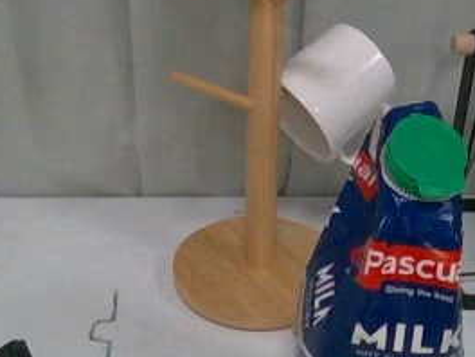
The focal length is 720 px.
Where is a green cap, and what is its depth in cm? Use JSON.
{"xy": [425, 155], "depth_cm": 26.2}
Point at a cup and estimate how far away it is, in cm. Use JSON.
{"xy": [339, 83], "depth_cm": 45.8}
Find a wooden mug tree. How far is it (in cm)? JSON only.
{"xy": [238, 269], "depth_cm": 52.2}
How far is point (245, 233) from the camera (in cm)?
51.3
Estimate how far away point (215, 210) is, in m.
0.618
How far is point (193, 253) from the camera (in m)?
0.536
